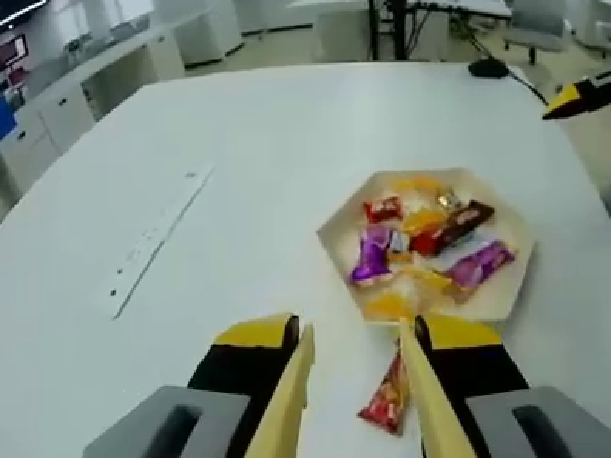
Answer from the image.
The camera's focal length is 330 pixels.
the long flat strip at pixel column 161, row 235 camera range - 0.423 m
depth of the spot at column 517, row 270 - 0.248 m
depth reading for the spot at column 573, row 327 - 0.215 m
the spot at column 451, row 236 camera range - 0.299 m
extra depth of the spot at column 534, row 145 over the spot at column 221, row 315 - 0.073 m
